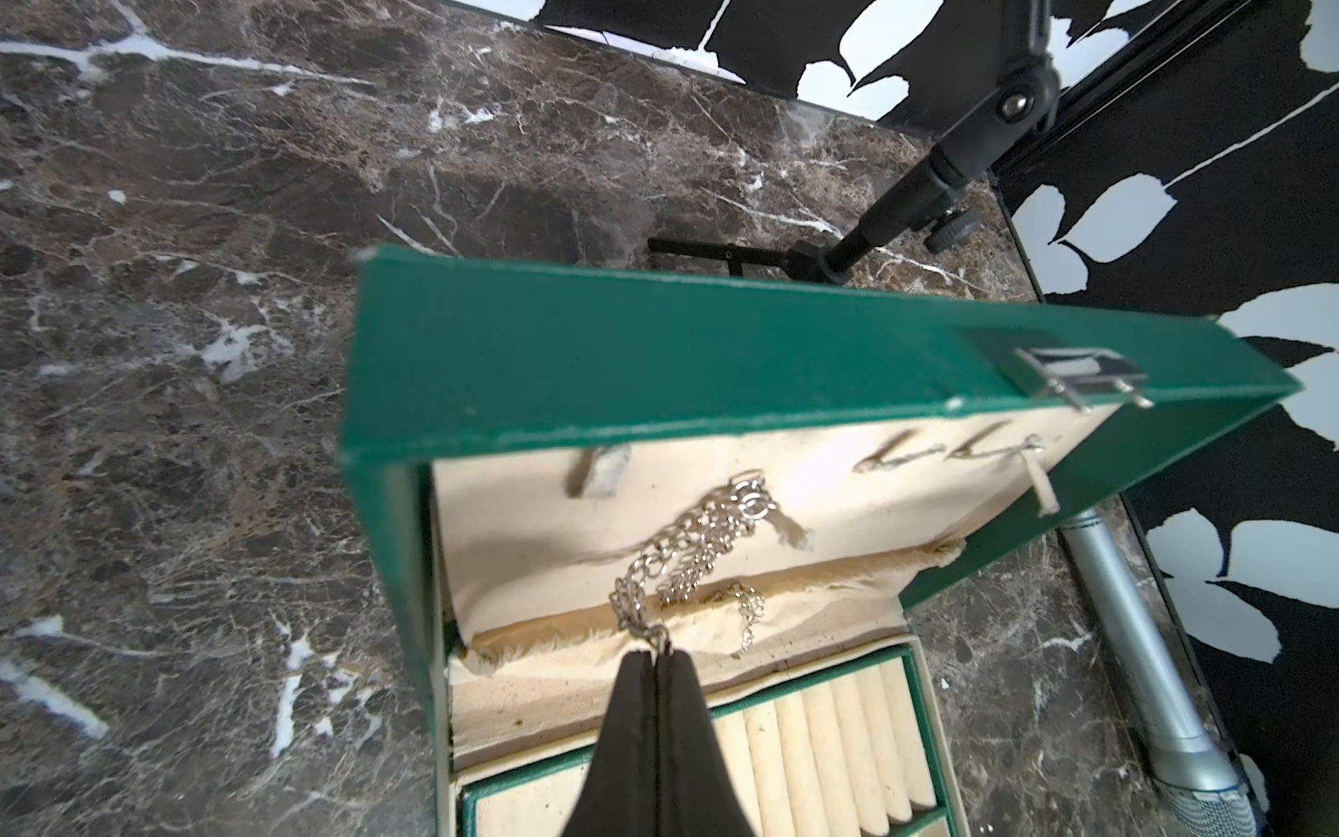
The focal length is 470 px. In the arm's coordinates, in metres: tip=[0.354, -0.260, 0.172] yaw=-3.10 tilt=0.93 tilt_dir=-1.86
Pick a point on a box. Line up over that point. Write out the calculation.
Box: at (858, 423)
Going straight down, the gripper lands at: (581, 652)
Offset right in the image ≈ 0.006 m
Offset up in the image ≈ 0.033 m
Image right, in the arm's axes = (cos(yaw), sin(yaw)) = (cos(-3.10), sin(-3.10)) = (-0.999, -0.042)
Image up, in the arm's axes = (-sin(yaw), cos(yaw)) = (0.042, -0.999)
Move = offset right · image right + offset up · image up = 0.006 · (-0.999, -0.042) + 0.033 · (0.042, -0.999) = (-0.005, -0.033) m
Target = tip + move = (0.354, -0.260) + (-0.005, -0.033) = (0.349, -0.293) m
Distance to move = √((-0.005)² + (-0.033)²) = 0.033 m
Already lined up (within 0.02 m)? 0.033 ≥ 0.02, so no
